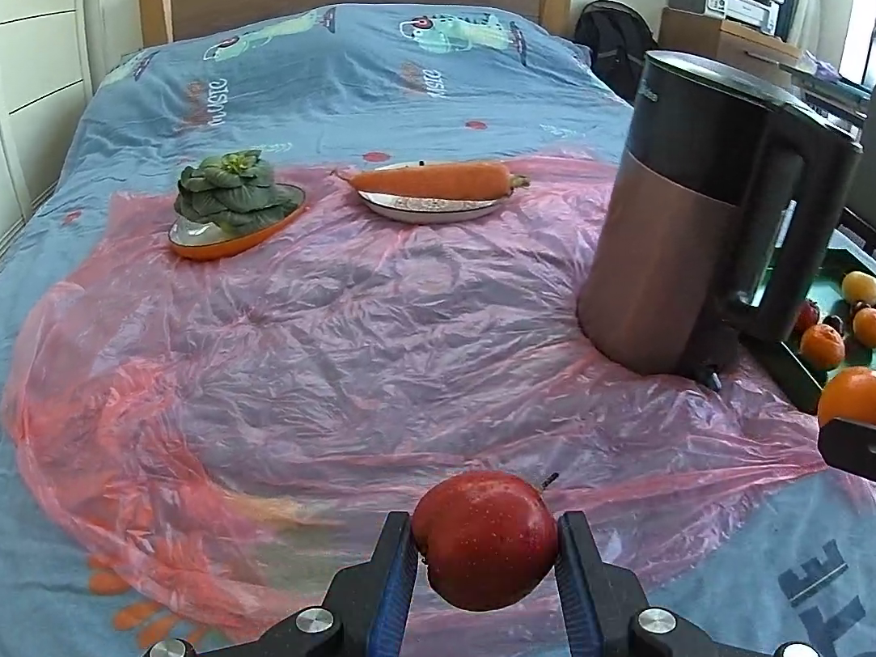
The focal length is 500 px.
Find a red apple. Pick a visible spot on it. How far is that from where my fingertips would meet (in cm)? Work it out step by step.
Where the fingertips would meet: pixel (480, 528), depth: about 13.1 cm
Red apple: pixel (485, 539), depth: about 10.2 cm
Ahead = object depth - fingertip depth = 10.2 - 13.1 = -2.9 cm
Right of the fingertips: about 0.1 cm
Down from the fingertips: about -0.5 cm
Distance = sqrt(ahead^2 + right^2 + down^2) = sqrt((-2.9)^2 + 0.1^2 + (-0.5)^2) = 2.9 cm
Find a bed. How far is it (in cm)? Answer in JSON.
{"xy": [334, 72], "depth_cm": 94.4}
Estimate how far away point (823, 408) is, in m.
0.159
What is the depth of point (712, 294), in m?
0.323
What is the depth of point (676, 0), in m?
1.446
